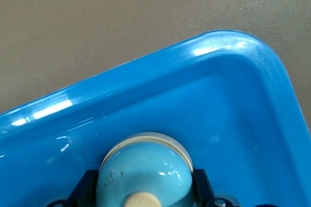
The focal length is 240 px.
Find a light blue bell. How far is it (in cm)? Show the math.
Position in the image: (145, 174)
Edge pixels: (97, 185), (192, 185)
Size in the image = 192 − 97 = 95 px
True size ≈ 5.4 cm
Distance = focal length × true size / size in the image = 240 × 5.4 / 95 = 13.6 cm
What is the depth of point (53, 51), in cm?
16.6
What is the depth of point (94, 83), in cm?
13.2
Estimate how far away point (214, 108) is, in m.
0.160
